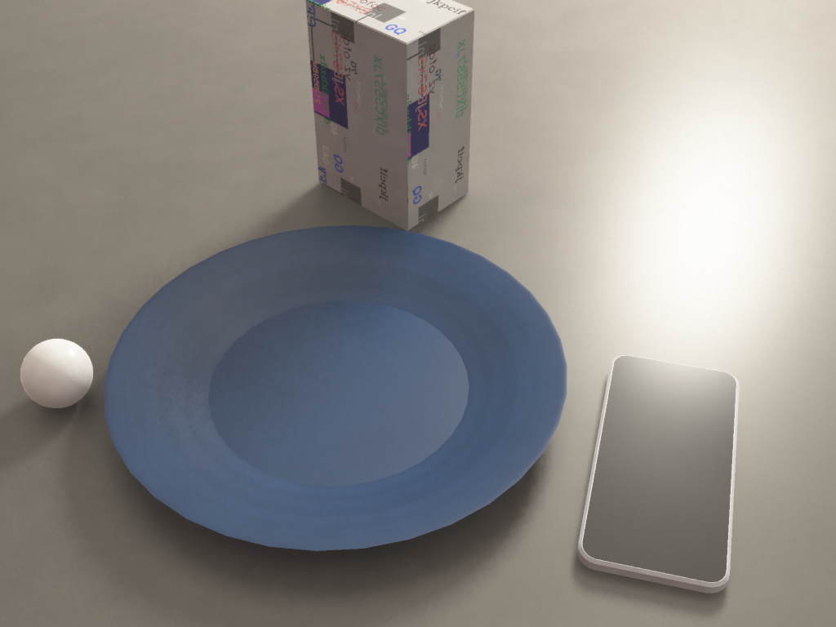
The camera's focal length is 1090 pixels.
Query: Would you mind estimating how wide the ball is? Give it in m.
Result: ~0.04 m
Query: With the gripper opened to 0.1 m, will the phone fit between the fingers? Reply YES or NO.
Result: YES
